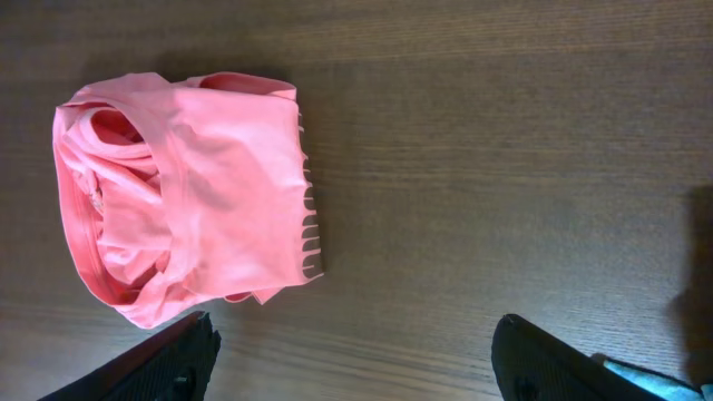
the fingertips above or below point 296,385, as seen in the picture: above
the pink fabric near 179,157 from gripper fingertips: 0.22 m
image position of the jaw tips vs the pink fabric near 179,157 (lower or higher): lower
